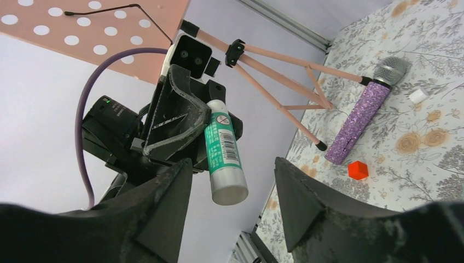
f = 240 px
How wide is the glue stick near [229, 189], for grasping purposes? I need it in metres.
0.018
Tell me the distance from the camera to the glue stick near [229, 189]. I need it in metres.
0.122
